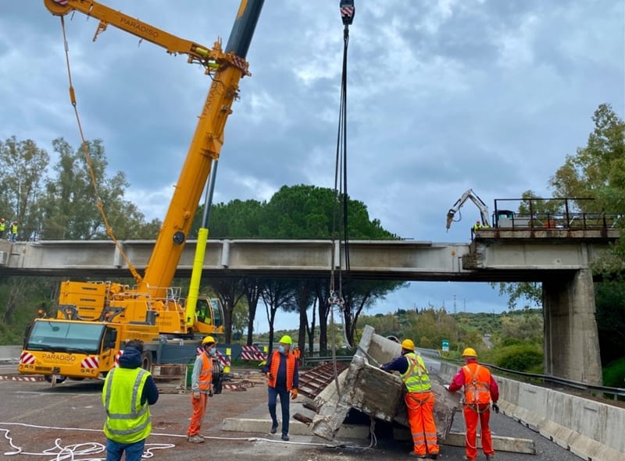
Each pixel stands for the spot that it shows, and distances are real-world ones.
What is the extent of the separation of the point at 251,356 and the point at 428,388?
55.0ft

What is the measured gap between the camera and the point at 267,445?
8102 millimetres

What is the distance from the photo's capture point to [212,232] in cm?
3700

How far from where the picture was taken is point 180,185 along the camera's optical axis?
57.1 ft

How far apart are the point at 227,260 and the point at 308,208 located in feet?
33.4

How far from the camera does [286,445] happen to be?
8141mm

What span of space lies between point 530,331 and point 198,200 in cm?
5500

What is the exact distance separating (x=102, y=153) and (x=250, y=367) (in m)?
29.3

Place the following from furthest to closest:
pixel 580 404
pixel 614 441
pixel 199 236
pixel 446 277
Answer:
pixel 446 277 > pixel 199 236 > pixel 580 404 > pixel 614 441

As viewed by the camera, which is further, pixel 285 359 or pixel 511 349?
pixel 511 349

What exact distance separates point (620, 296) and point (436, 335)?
43900 millimetres

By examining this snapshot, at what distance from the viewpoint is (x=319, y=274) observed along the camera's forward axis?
2769 cm

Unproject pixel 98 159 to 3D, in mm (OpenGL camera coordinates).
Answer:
(-20630, 6839, -48625)

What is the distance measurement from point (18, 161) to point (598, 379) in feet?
153

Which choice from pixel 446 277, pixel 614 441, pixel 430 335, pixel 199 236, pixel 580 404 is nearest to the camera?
pixel 614 441

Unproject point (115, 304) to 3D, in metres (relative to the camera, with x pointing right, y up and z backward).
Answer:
(-6.71, -2.53, -17.20)

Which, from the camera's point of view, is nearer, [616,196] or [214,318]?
[616,196]

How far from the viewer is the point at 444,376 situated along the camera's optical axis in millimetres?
22641

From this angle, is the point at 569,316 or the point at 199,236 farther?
the point at 569,316

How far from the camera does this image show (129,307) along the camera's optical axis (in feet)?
55.9

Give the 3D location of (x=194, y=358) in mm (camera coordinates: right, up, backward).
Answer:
(-3849, -4166, -16438)

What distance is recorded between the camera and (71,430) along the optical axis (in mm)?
8797

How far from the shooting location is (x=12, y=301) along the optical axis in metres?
44.4
